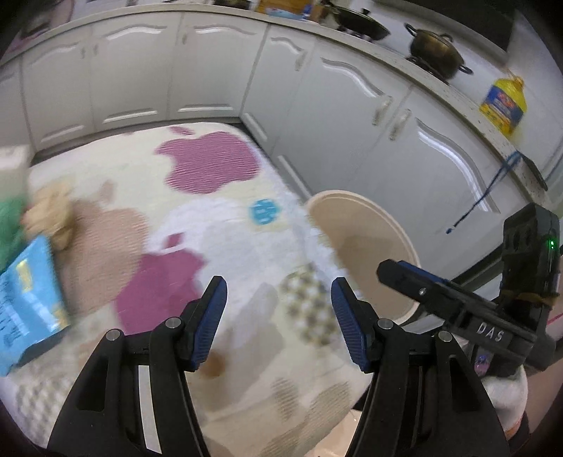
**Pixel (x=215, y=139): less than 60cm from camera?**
yes

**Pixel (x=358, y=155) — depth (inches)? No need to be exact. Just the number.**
25

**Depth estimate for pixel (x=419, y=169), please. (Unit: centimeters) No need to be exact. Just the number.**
47

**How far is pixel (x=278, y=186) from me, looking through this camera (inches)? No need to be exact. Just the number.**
10

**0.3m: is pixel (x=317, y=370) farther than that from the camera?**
no

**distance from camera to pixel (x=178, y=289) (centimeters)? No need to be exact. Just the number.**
15

